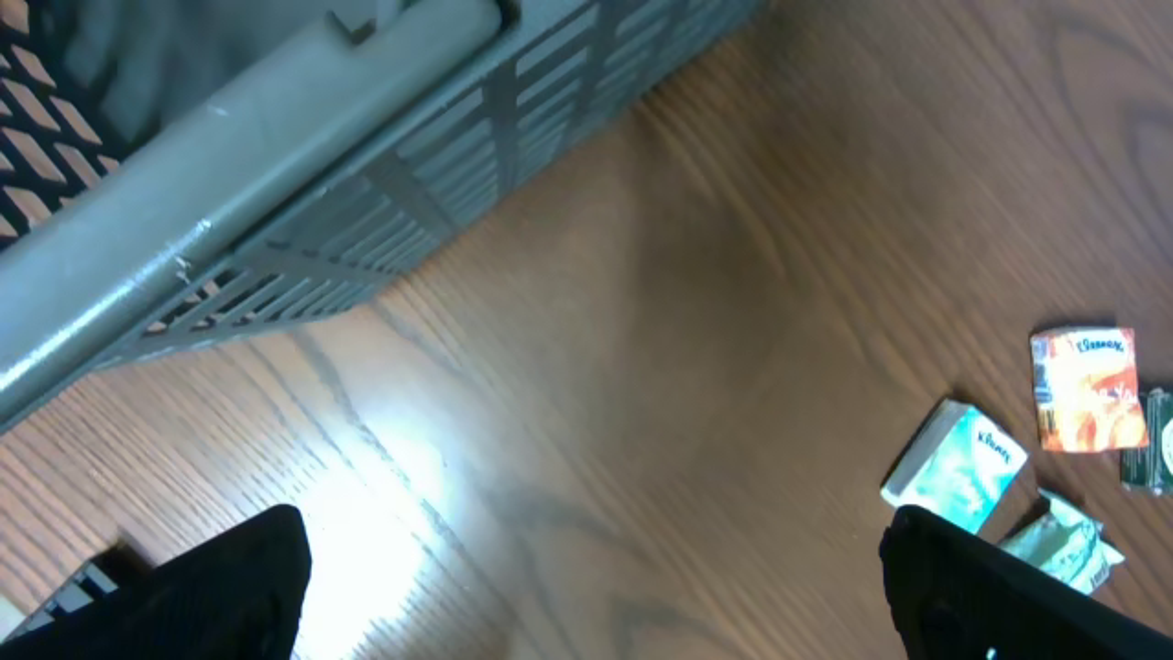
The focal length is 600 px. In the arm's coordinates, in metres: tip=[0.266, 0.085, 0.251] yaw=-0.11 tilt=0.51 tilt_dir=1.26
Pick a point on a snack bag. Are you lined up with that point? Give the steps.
Snack bag: pixel (1085, 356)
Spot straight below the gripper: (539, 406)
Offset right in the picture ≈ 0.326 m
Offset up in the picture ≈ 0.034 m
Picture right, in the arm's axes = (cos(yaw), sin(yaw)) = (cos(-0.11), sin(-0.11)) = (0.994, -0.110)
Picture up, in the arm's axes = (-sin(yaw), cos(yaw)) = (0.110, 0.994)
Move = offset right × picture right + offset up × picture up = 0.326 × (0.994, -0.110) + 0.034 × (0.110, 0.994) = (0.328, -0.002) m
Goal = tip + move = (0.266, 0.085) + (0.328, -0.002) = (0.594, 0.083) m
Length of the move = √(0.328² + (-0.002)²) = 0.328 m
Lined up (within 0.02 m)? 0.328 ≥ 0.02, so no
